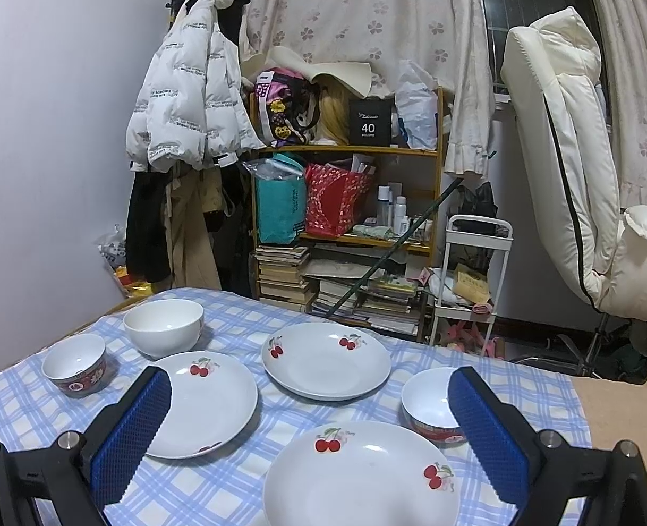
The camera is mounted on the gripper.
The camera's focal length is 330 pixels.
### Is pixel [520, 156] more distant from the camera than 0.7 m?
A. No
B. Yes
B

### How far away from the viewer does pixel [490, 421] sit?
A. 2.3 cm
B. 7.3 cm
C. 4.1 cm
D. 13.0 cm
B

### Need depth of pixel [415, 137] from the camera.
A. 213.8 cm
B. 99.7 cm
B

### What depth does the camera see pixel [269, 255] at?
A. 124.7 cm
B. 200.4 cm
A

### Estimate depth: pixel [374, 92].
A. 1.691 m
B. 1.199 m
B

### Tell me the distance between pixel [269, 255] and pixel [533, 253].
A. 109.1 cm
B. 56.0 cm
A

